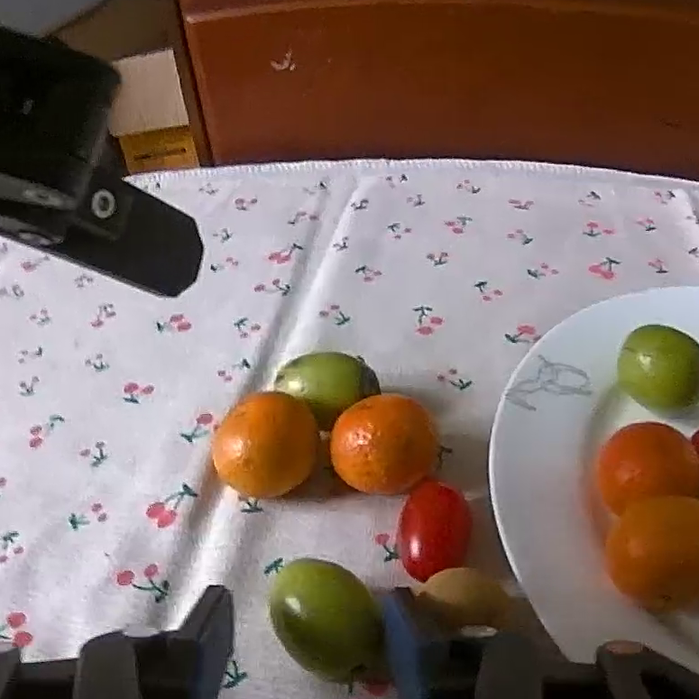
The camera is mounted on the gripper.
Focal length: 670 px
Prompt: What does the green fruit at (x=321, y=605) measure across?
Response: 25 millimetres

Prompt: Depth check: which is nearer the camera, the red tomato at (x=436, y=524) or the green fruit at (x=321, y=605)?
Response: the green fruit

